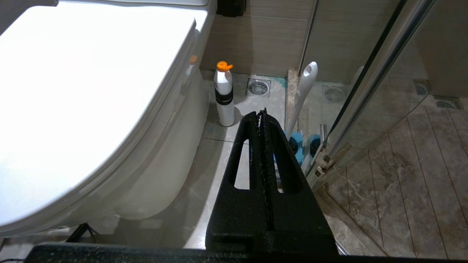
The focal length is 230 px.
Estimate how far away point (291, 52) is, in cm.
88.9
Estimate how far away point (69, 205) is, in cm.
31.9
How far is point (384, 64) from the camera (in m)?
0.255
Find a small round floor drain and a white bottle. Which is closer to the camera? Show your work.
Small round floor drain: at (257, 87), depth ≈ 96.9 cm
White bottle: at (223, 76), depth ≈ 68.4 cm
Comparison: 68.4 < 96.9
Closer to the camera: white bottle
